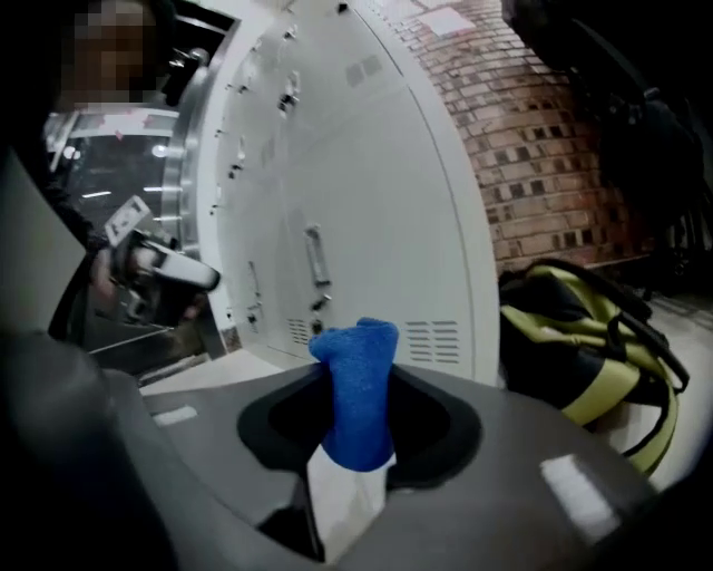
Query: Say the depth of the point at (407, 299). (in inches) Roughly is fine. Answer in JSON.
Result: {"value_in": 9}
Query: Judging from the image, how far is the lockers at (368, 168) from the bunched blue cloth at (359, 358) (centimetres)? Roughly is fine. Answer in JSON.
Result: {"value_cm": 24}
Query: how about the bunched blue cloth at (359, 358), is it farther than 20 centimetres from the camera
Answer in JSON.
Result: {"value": false}
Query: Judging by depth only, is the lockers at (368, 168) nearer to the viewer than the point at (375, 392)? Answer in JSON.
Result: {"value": false}
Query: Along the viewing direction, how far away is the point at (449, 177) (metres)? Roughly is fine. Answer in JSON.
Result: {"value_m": 0.17}
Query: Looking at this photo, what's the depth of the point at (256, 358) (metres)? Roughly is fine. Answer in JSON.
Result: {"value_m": 0.58}
